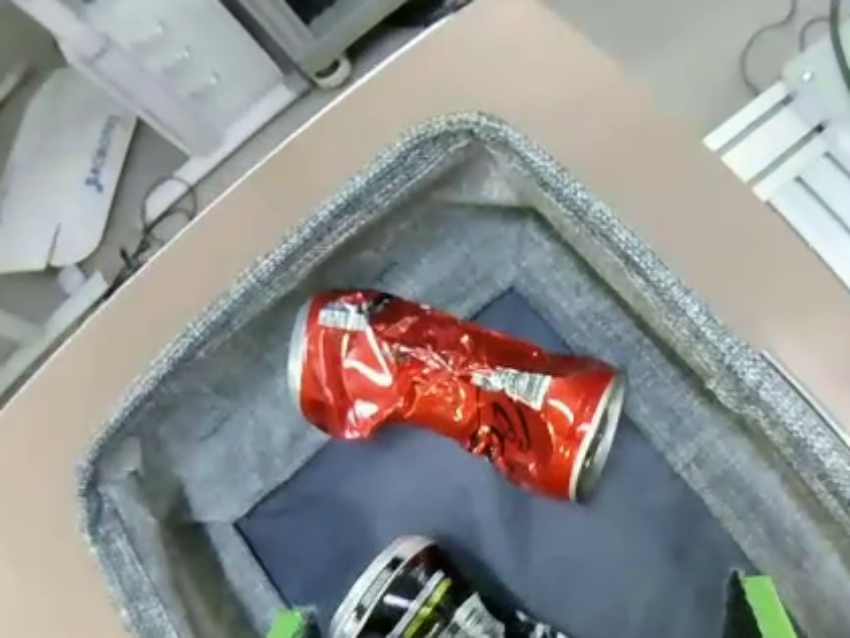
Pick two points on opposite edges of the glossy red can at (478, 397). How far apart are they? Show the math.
True span ≈ 12.0 cm
Edges: (291, 346), (612, 435)
Span in the image = √((612 - 291)² + (435 - 346)²) = 333 px
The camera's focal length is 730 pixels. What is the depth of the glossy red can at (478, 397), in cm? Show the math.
Distance = focal length × true span / span in the image = 730 × 12.0 / 333 = 26.3 cm
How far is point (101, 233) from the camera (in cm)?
158.1
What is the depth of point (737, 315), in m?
0.273
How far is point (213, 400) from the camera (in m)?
0.296
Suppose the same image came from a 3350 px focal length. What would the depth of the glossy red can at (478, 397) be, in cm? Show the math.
Distance = focal length × true span / span in the image = 3350 × 12.0 / 333 = 120.7 cm
